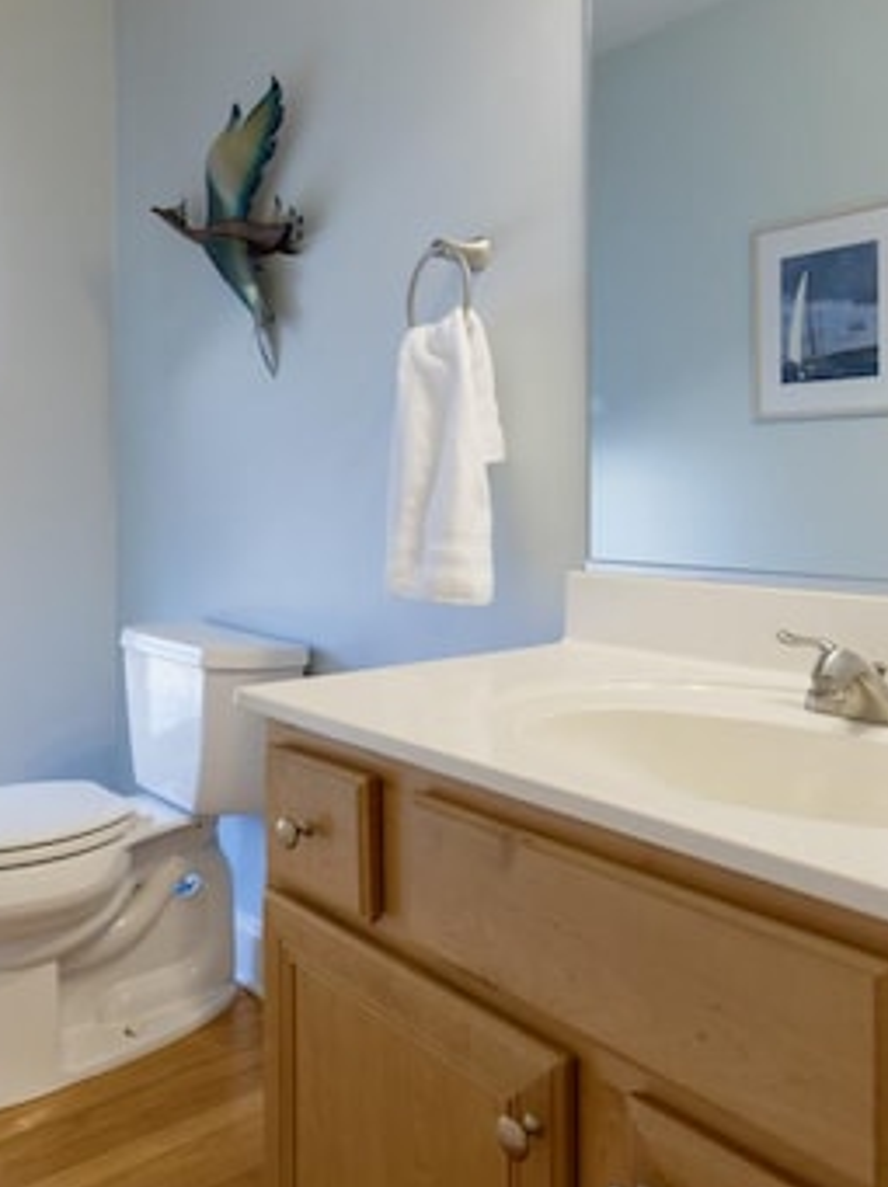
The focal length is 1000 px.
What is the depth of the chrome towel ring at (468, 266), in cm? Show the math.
Edges: (490, 240), (406, 328)
Physical size ≈ 18.4 cm
Size in pixels = √((490 - 406)² + (328 - 240)²) = 122 px
Distance = focal length · physical size / size in pixels = 1000 · 18.4 / 122 = 150.8 cm
